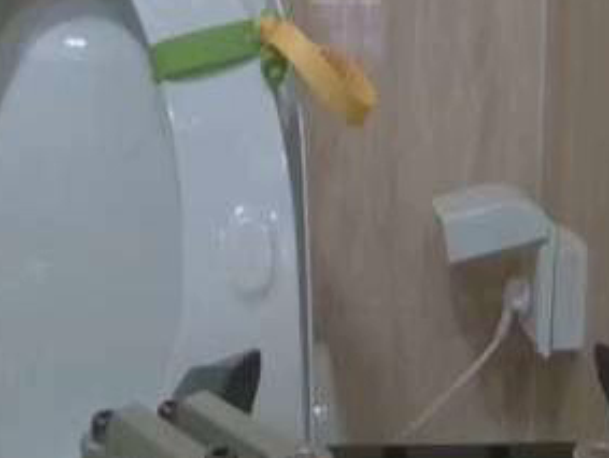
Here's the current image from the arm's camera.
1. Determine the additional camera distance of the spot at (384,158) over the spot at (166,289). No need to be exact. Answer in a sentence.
The spot at (384,158) is farther by 25 centimeters.
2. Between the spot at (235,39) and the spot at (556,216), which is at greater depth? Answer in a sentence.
The spot at (556,216) is deeper.
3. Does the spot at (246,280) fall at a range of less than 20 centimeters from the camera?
no
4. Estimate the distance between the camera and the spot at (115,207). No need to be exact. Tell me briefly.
About 56 centimeters.
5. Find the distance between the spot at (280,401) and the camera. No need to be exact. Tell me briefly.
Somewhere near 45 centimeters.
